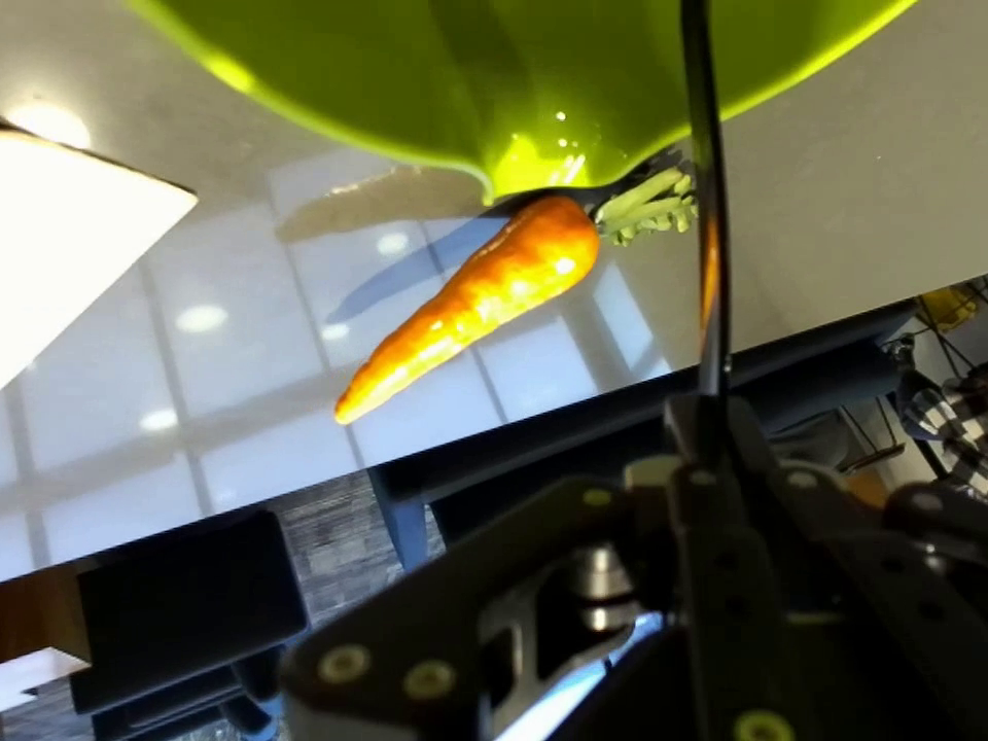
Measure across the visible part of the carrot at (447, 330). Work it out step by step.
True size ≈ 13.9 cm
Opposite edges: (339, 421), (586, 215)
Size in pixels = sqrt((586 - 339)^2 + (421 - 215)^2) = 322 px
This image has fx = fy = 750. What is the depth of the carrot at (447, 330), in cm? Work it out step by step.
Depth = focal length * true size / size in pixels = 750 * 13.9 / 322 = 32.4 cm
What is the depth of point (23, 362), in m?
0.287
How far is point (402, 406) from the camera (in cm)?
47.9
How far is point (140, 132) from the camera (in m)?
0.223
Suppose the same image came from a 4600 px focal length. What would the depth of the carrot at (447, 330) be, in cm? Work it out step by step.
Depth = focal length * true size / size in pixels = 4600 * 13.9 / 322 = 198.6 cm
